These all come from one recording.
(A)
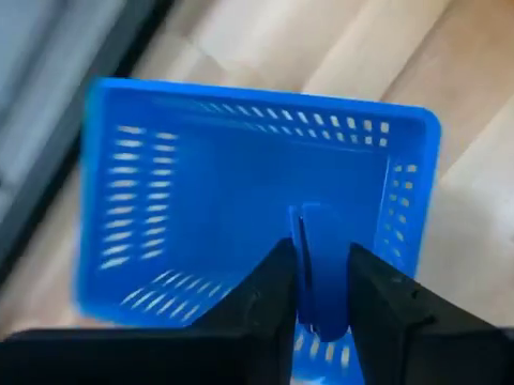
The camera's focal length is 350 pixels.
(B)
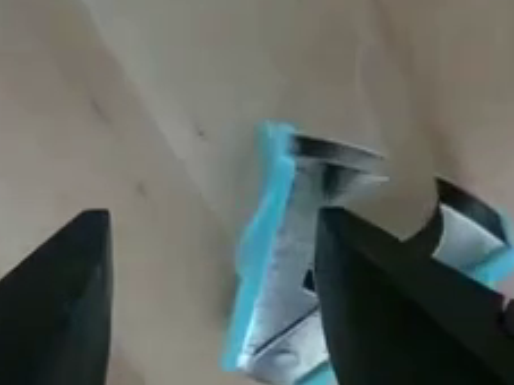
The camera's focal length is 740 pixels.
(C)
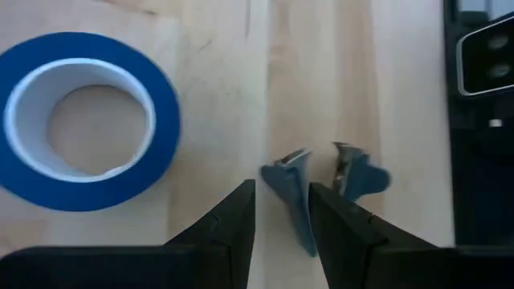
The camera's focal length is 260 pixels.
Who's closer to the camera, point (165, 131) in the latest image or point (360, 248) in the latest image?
point (360, 248) in the latest image
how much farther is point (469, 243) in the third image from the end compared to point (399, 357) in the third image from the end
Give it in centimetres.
13.0
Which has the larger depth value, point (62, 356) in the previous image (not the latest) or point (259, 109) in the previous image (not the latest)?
point (259, 109) in the previous image (not the latest)
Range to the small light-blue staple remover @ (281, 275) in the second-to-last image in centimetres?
14.0
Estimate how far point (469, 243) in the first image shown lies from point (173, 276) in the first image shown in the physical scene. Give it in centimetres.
17.9
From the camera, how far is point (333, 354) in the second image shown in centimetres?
11.5
